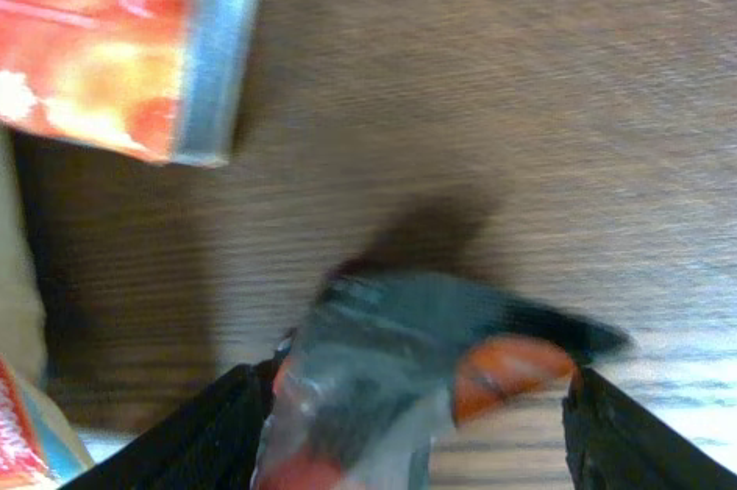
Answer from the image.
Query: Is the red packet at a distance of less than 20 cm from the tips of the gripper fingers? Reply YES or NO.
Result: YES.
